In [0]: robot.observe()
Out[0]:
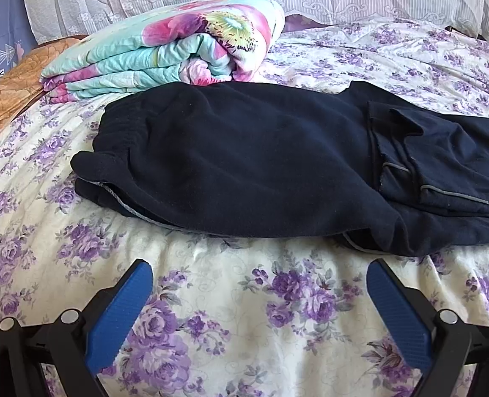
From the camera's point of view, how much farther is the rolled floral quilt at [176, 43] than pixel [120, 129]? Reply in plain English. 108 millimetres more distance.
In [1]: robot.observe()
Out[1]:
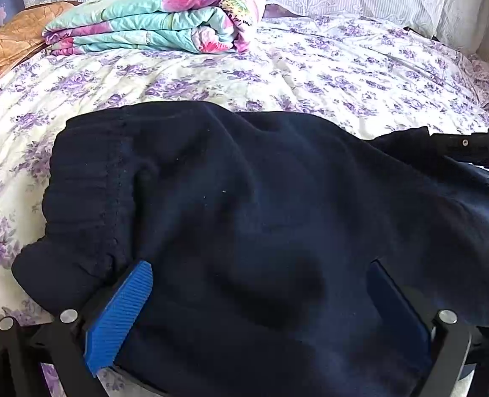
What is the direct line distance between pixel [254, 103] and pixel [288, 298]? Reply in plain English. Around 200 millimetres.
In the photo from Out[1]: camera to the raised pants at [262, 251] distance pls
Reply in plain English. Roughly 119 millimetres.
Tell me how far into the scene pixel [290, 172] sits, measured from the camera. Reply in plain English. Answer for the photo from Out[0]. It's 163 millimetres away.
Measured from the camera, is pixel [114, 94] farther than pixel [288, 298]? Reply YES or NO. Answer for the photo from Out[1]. YES
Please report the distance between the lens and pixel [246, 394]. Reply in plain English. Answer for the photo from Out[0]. Somewhere near 93 millimetres.
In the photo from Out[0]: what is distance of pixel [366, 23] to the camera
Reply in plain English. Close to 493 millimetres.
